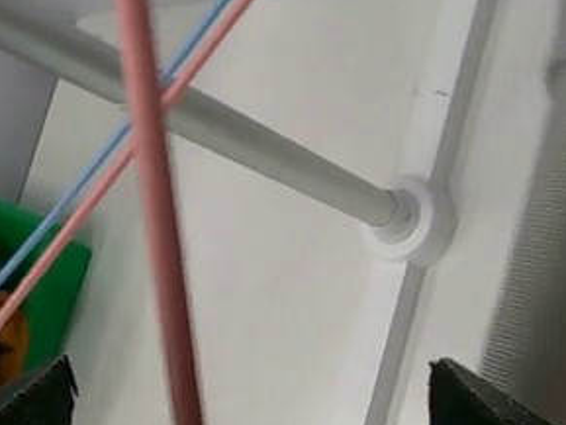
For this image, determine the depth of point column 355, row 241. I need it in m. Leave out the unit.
0.554
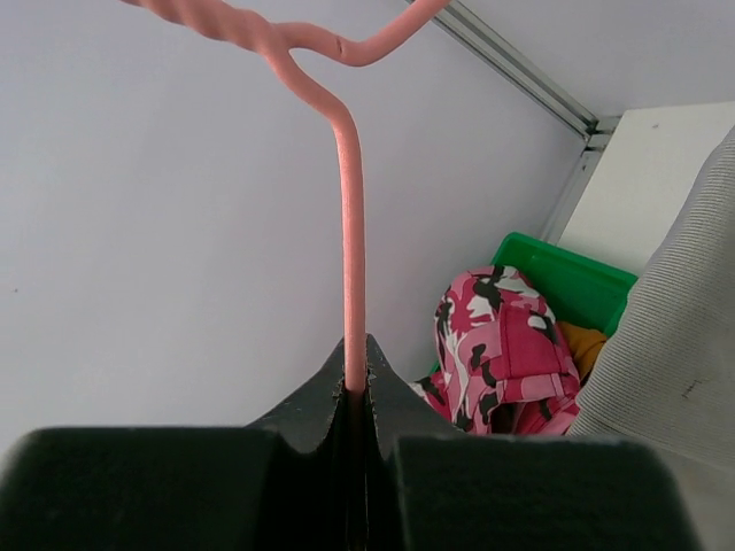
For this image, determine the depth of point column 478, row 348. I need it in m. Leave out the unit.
0.525
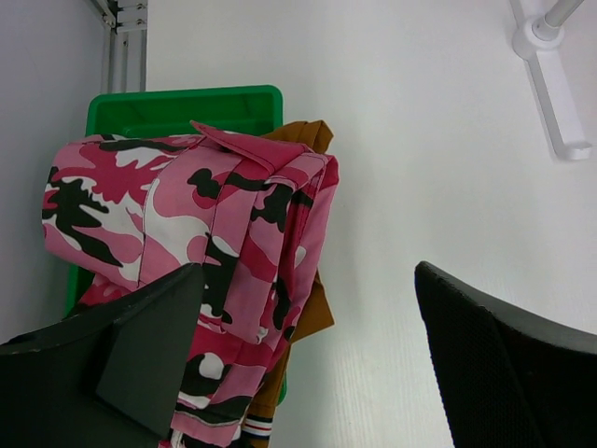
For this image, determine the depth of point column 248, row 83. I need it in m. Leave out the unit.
0.523
